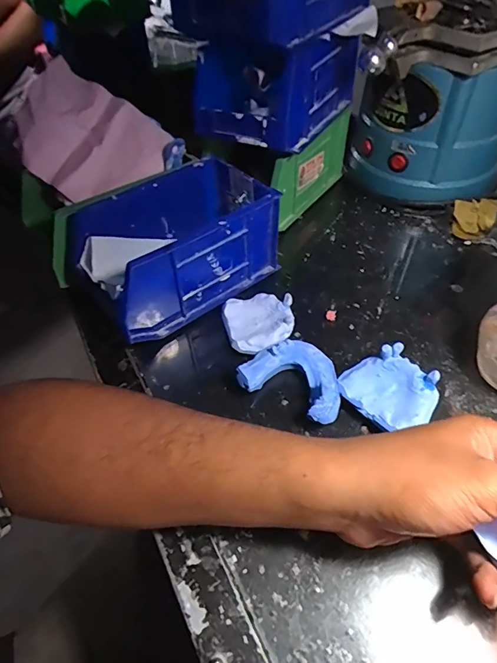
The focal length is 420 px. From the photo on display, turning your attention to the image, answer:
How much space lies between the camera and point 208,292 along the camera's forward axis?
0.38 meters

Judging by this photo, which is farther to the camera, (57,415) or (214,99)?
(214,99)

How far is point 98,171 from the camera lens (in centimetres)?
40.0

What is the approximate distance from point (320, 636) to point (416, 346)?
0.745 ft

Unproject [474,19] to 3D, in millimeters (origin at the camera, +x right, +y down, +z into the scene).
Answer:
(230, -317, 426)

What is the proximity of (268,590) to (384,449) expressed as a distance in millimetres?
112

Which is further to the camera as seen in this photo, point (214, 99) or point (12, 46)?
point (12, 46)

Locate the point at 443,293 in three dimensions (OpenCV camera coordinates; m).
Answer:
(0.187, -0.036, 0.400)

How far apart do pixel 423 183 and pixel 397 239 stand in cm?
6.9

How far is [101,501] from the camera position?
0.796 feet

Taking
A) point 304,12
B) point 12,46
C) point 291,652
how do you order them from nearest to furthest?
point 291,652 < point 304,12 < point 12,46

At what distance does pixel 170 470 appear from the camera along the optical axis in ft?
0.75

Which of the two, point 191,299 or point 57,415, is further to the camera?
point 191,299

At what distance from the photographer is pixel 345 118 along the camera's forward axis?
0.48m

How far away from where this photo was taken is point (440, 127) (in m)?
0.42

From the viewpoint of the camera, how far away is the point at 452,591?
0.804 feet

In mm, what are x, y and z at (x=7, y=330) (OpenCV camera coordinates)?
(-786, -3, 1368)

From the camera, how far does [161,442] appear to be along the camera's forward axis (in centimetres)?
23.6

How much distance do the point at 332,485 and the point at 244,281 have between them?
239 mm

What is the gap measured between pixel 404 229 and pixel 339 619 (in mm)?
379

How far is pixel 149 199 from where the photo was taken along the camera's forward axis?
380 mm

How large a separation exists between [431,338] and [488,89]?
247mm

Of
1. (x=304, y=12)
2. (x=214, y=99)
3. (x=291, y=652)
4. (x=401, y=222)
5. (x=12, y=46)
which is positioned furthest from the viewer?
(x=12, y=46)
